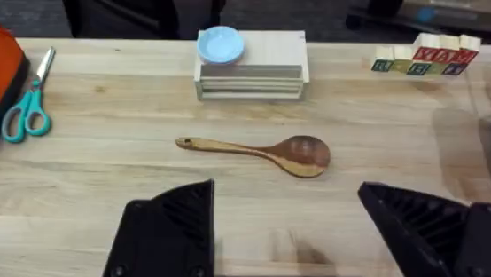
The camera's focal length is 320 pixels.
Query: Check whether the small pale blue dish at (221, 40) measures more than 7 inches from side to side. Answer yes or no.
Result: no
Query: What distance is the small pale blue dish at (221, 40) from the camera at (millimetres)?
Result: Approximately 539 millimetres.
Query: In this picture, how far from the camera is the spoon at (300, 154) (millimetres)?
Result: Maybe 500 millimetres.
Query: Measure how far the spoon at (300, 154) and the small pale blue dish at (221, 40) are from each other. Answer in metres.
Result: About 0.229 metres, straight-line.
